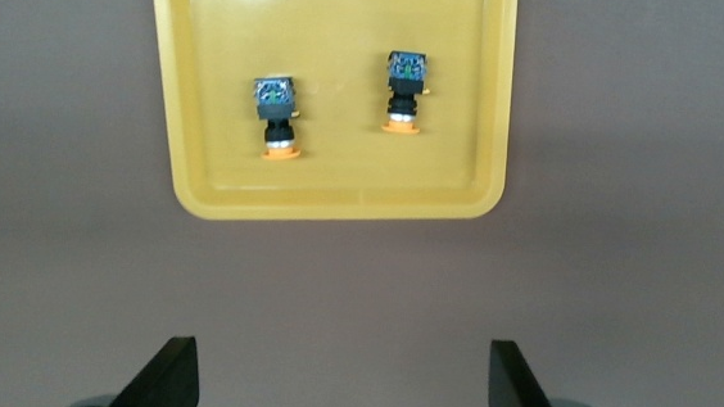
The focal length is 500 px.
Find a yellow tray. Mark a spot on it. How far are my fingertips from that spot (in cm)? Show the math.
Where the fingertips would meet: at (349, 351), depth ≈ 16.4 cm
Yellow tray: at (317, 13), depth ≈ 48.5 cm
Forward = object depth − fingertip depth = 48.5 − 16.4 = 32.1 cm
Right of the fingertips ≈ -5.2 cm
Down from the fingertips ≈ -21.3 cm
Distance = √(forward² + right² + down²) = √(32.1² + (-5.2)² + (-21.3)²) = 38.9 cm
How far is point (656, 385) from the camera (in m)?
0.606
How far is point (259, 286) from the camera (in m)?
0.557
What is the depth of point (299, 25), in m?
0.488
